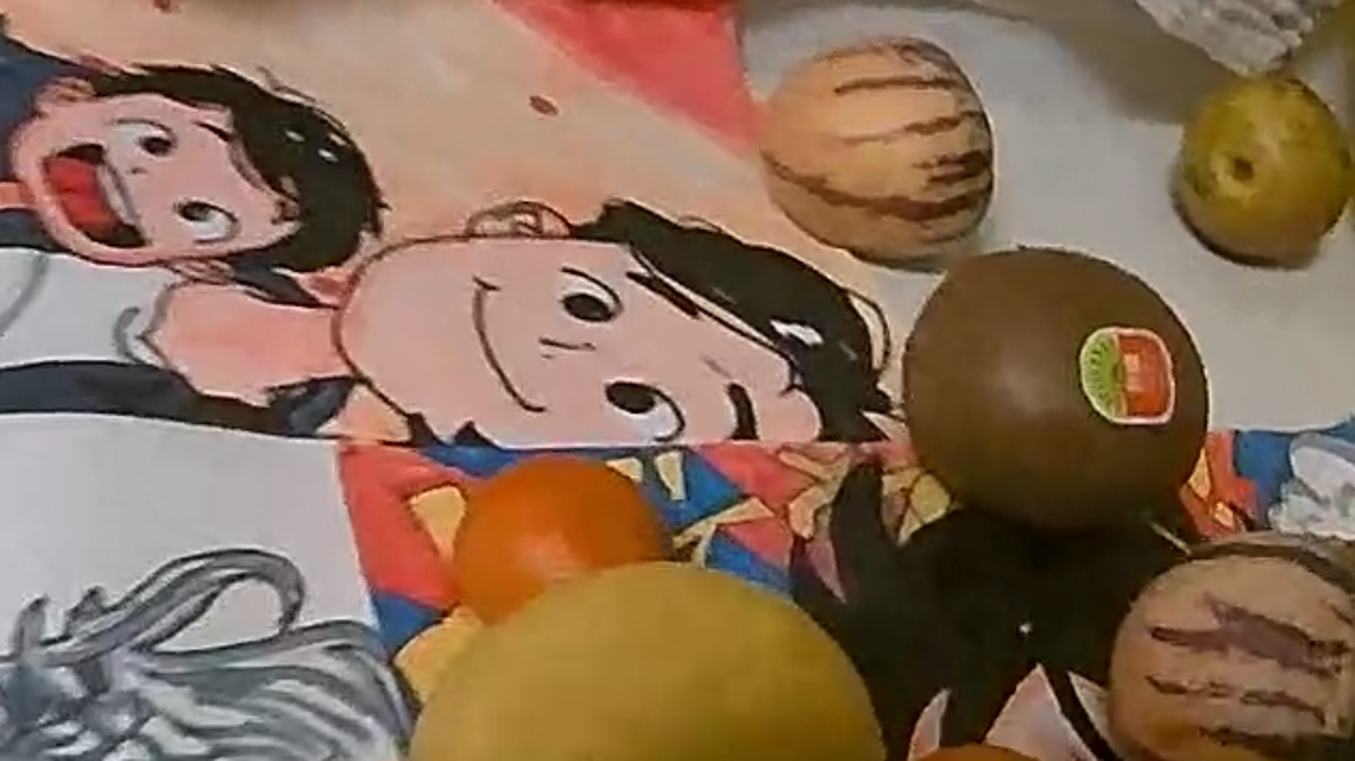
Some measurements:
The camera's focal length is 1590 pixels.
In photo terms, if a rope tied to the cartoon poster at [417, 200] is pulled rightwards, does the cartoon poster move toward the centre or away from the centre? Toward the centre
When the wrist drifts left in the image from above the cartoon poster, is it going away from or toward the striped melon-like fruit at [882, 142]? Away from
